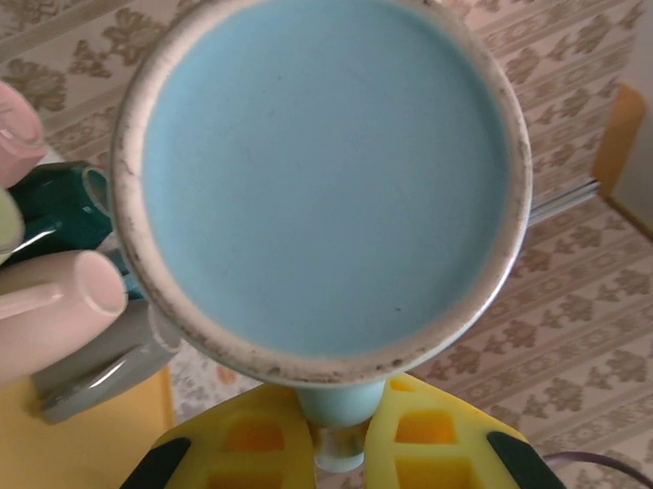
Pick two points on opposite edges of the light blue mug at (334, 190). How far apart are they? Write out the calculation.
Actual span ≈ 5.9 cm
Opposite edges: (172, 28), (469, 325)
Apparent span = √((469 − 172)² + (325 − 28)²) = 420 px
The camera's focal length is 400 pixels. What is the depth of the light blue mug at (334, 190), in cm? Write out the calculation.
Depth = focal length × actual span ÷ apparent span = 400 × 5.9 ÷ 420 = 5.6 cm
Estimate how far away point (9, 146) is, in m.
0.25
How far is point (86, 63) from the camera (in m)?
0.47
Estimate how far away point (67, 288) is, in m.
0.26
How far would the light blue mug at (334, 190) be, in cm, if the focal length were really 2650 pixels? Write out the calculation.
Depth = focal length × actual span ÷ apparent span = 2650 × 5.9 ÷ 420 = 37.2 cm
